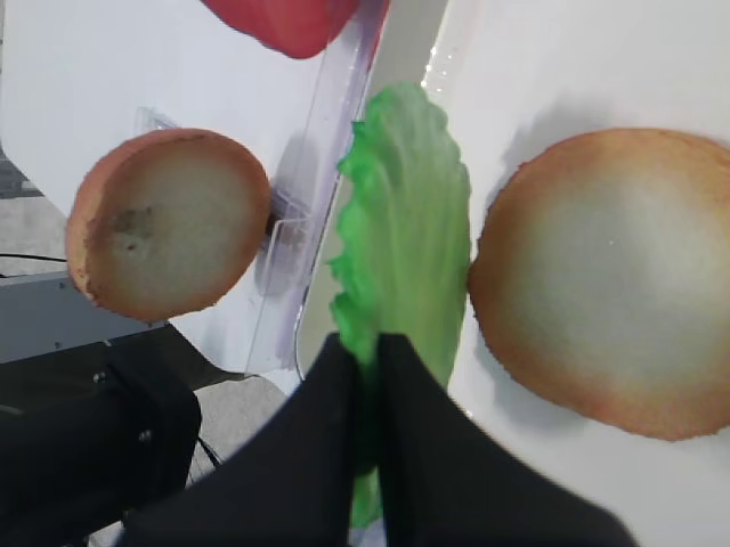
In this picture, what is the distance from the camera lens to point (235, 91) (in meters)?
0.31

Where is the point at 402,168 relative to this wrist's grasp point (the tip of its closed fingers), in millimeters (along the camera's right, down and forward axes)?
(9, -46, 11)

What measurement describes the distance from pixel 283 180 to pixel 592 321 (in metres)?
0.18

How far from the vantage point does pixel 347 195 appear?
237 mm

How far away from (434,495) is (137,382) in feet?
1.24

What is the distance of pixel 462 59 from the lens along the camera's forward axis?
0.719 ft

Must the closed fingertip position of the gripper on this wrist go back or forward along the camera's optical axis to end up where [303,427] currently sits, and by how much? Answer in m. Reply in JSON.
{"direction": "back", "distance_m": 0.042}

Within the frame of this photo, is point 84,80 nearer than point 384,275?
No

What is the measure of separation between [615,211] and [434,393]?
0.11 m

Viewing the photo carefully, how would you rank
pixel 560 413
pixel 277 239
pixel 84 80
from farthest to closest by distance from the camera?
pixel 84 80
pixel 277 239
pixel 560 413

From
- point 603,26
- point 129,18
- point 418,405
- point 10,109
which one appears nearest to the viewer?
point 418,405

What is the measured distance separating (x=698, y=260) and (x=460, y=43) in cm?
11.9

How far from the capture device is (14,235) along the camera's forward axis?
2758 millimetres

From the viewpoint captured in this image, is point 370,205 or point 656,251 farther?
point 656,251

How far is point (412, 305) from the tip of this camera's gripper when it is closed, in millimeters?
23

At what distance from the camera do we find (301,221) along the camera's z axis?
0.916ft

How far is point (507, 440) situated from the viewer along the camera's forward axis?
0.22m

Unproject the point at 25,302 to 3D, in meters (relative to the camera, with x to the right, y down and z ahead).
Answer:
(-0.492, 0.067, 0.806)

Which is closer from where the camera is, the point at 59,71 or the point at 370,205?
the point at 370,205

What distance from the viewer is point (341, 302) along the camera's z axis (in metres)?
0.11

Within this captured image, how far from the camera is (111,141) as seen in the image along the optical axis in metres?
0.41

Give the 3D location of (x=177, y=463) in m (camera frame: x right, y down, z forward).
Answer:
(-0.137, 0.149, 0.402)

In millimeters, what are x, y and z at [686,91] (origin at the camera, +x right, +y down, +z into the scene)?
(96, -50, 171)

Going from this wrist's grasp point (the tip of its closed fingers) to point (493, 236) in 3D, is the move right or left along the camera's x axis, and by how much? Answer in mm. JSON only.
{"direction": "right", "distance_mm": 45}

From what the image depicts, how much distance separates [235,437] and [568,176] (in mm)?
1853

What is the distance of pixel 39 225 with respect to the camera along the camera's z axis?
2551mm
